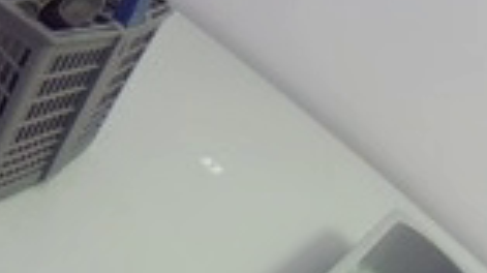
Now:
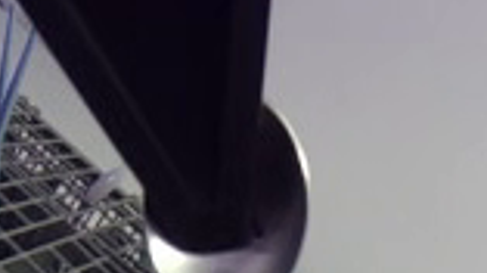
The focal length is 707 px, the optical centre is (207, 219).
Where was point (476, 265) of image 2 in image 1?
[437, 41]
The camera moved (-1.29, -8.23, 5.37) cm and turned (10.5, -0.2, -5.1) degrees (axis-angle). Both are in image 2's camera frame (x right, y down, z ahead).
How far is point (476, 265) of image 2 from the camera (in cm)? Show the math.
Same point in image 1: (437, 41)
Lens distortion: too large to triangulate
Depth by eye ≈ 69.2 cm
